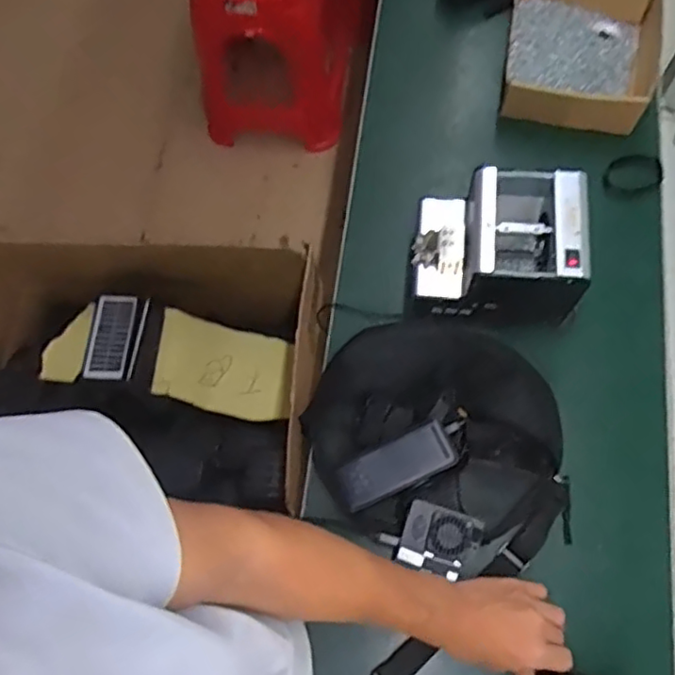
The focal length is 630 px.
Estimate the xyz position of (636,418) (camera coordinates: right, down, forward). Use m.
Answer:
(0.341, 0.092, 0.721)

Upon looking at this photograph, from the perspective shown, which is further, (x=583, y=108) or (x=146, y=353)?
(x=146, y=353)

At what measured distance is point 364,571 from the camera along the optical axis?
0.501 metres

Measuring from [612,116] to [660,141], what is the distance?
69 millimetres

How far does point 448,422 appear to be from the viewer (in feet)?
2.274

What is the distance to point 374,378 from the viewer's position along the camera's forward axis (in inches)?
27.48

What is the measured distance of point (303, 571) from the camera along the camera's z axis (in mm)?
442

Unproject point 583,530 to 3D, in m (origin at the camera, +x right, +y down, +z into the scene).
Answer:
(0.264, 0.207, 0.681)

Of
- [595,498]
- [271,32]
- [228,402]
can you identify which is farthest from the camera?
[271,32]

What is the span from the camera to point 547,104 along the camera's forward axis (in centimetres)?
81.6

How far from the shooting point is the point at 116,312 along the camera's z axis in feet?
3.304

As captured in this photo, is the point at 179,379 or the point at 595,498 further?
the point at 179,379

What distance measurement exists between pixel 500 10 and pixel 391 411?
0.610 m

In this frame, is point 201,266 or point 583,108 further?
point 201,266

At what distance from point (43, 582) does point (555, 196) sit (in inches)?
23.06

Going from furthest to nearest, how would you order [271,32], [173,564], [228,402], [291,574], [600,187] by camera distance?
[271,32], [228,402], [600,187], [291,574], [173,564]

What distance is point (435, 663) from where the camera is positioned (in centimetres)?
64.3

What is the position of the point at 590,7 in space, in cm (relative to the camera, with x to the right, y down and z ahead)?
(34.5, -45.0, 86.3)

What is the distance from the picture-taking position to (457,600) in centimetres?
55.2

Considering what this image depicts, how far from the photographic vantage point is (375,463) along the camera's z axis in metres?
0.666

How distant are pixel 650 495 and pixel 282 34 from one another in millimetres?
1267

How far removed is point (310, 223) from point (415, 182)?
2.723 feet

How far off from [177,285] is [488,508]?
0.658 meters
